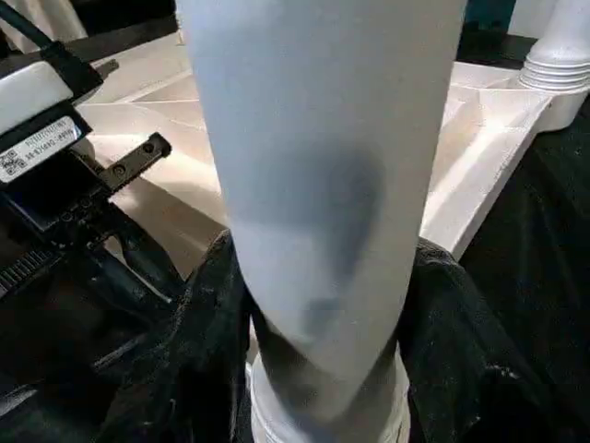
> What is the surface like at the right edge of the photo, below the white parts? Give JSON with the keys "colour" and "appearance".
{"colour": "black", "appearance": "dark and plain, possibly a cloth covering"}
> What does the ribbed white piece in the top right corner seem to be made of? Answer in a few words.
Hard white plastic, it seems.
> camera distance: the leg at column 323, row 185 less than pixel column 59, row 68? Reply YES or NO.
YES
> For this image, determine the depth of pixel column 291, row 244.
In camera coordinates, pixel column 291, row 244 has a depth of 6.1 cm.
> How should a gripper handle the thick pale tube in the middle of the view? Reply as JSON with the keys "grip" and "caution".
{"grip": "close on both sides of the tube evenly and keep it in line with its base", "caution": "avoid squeezing too hard or tilting it, as the smooth surface could slip"}
